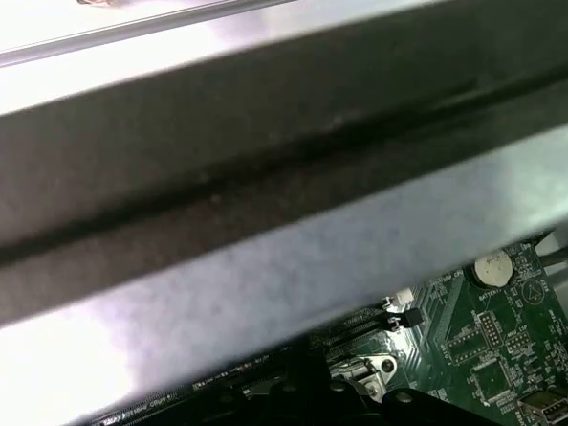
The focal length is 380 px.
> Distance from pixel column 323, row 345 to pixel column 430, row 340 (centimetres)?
5.2 centimetres.
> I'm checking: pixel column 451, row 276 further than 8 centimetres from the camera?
Yes.
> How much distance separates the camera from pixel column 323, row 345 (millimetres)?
170 millimetres.
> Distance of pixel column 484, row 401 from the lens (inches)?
6.9 inches.
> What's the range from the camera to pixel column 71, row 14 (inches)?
8.0 inches.
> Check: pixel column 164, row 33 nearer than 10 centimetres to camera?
No.
